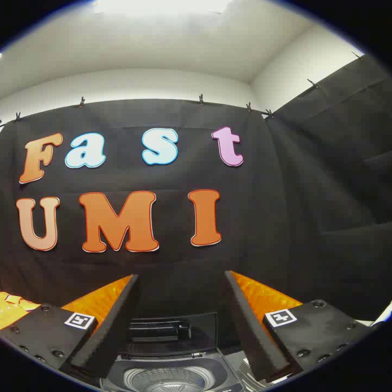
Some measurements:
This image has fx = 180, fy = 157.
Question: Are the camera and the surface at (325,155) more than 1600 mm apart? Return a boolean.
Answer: false

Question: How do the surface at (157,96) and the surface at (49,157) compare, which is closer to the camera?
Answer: the surface at (49,157)

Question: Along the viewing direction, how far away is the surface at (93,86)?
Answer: 1169 mm

